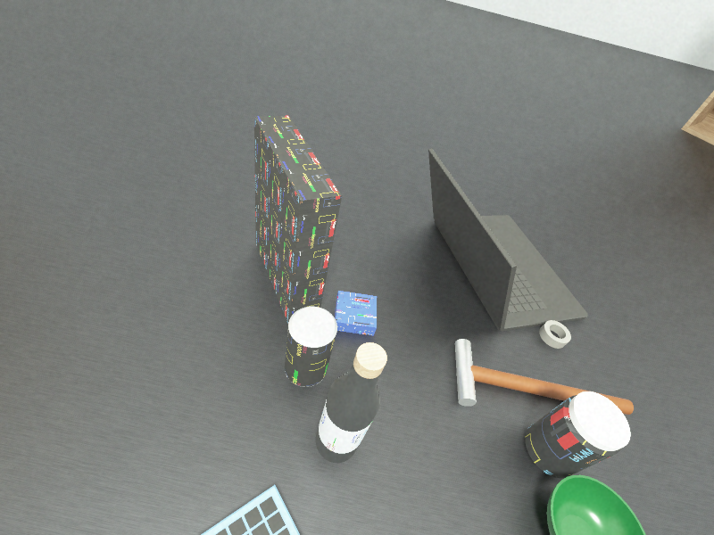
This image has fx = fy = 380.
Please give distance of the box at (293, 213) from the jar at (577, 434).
roughly 46.0 centimetres
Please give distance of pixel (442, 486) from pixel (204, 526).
roughly 30.1 centimetres
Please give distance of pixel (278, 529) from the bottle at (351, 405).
roughly 17.9 centimetres
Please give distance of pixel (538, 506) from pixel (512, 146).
roughly 111.9 centimetres
